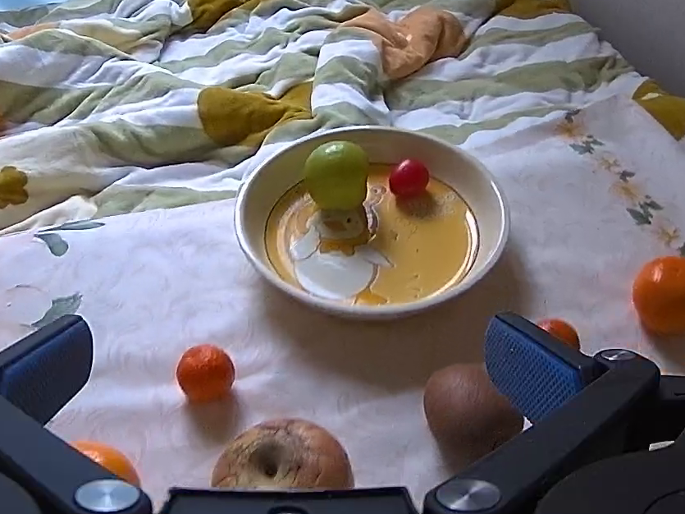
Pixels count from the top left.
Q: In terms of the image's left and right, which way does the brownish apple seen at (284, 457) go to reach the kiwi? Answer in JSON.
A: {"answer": "right"}
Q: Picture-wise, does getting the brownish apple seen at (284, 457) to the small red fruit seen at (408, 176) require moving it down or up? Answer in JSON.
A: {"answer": "up"}
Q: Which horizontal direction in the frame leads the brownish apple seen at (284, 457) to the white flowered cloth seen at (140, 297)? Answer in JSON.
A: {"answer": "left"}
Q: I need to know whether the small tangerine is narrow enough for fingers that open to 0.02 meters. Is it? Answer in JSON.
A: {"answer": false}
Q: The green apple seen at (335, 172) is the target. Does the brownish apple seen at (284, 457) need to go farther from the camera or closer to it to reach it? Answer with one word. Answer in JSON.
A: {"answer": "farther"}
